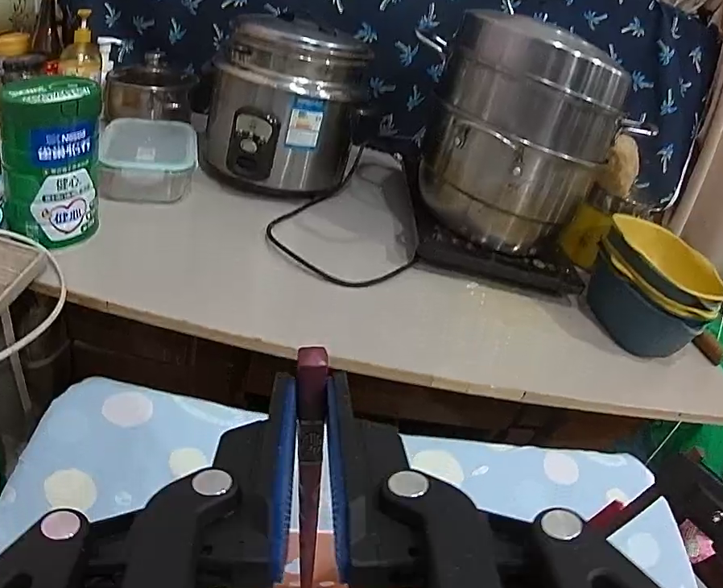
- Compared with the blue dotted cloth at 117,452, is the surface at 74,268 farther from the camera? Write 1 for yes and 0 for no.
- 1
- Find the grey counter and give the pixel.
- 230,267
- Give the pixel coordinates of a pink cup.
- not found
